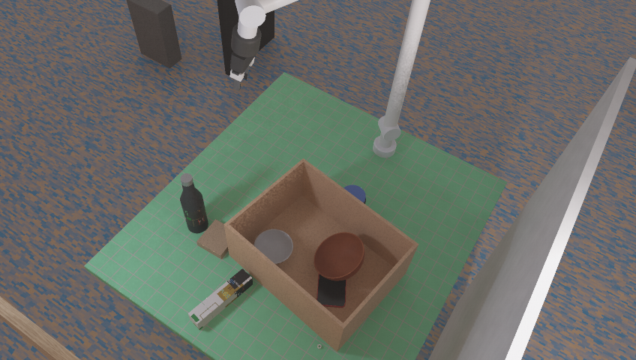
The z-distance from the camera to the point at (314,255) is 1.42m.
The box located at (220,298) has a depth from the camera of 1.33m.
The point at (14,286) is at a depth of 2.29m.
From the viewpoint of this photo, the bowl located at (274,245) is 1.47m away.
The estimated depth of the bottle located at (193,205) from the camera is 1.37m.
